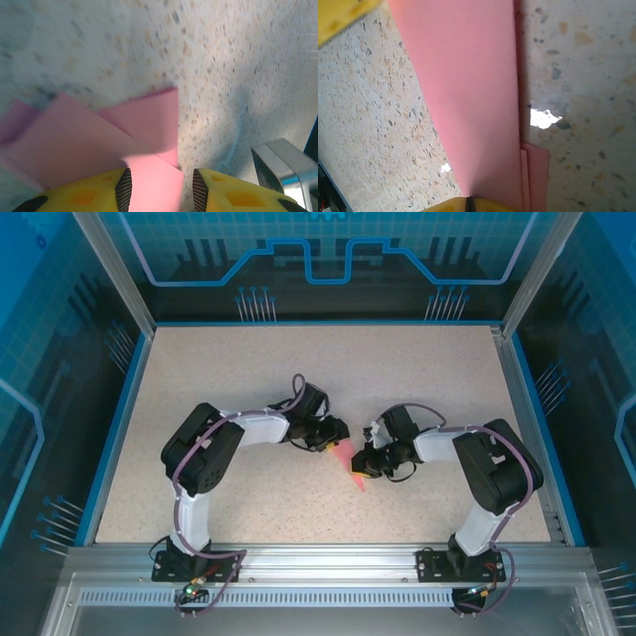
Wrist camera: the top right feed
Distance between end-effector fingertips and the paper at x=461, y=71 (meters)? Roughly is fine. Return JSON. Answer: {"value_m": 0.05}
